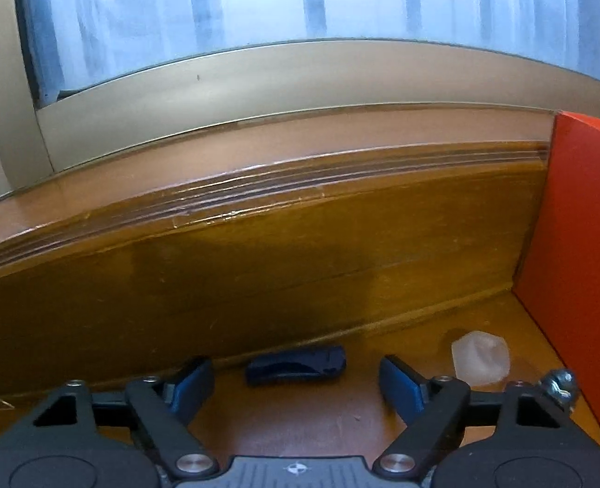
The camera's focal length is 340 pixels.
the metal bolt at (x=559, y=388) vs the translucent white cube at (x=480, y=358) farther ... translucent white cube
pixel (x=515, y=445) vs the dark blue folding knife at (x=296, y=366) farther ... dark blue folding knife at (x=296, y=366)
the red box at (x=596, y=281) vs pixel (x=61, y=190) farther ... pixel (x=61, y=190)
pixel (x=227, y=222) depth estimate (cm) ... 13.0
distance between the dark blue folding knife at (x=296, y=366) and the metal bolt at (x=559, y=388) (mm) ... 126
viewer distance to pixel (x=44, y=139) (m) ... 0.179
